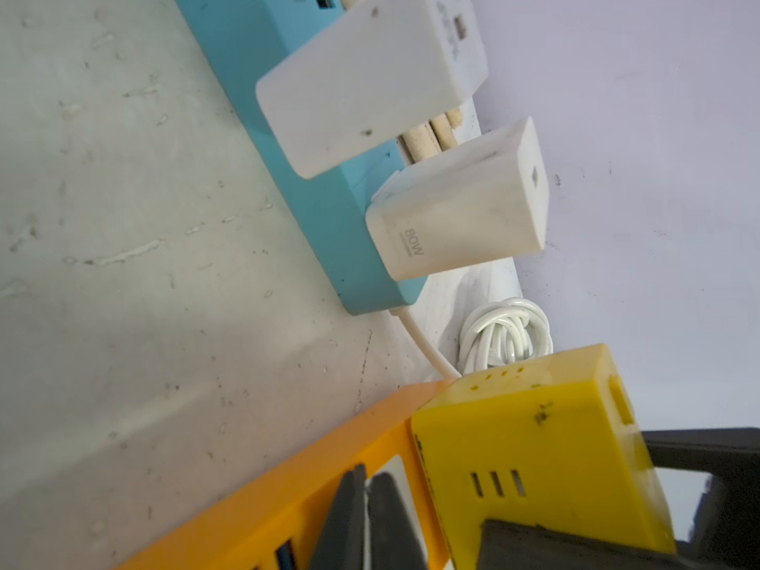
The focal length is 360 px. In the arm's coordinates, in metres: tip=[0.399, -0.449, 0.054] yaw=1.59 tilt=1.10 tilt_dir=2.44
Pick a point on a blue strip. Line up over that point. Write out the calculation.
Blue strip: at (320, 208)
Spot straight below the gripper: (338, 486)
Gap right in the picture ≈ 0.006 m (as if seen from straight overhead; perspective puts the point's pixel left of the landing spot)
Gap up in the picture ≈ 0.090 m
Picture right, in the arm's axes = (cos(yaw), sin(yaw)) = (cos(1.59), sin(1.59)) = (-0.019, 1.000)
Picture up, in the arm's axes = (-sin(yaw), cos(yaw)) = (-1.000, -0.019)
Move = gap right × picture right + gap up × picture up = 0.006 × (-0.019, 1.000) + 0.090 × (-1.000, -0.019) = (-0.090, 0.004) m
New position = tip + move = (0.399, -0.449) + (-0.090, 0.004) = (0.309, -0.445) m
Distance to move = √((-0.090)² + 0.004²) = 0.090 m
Lined up already (within 0.02 m)? 0.090 ≥ 0.02, so no
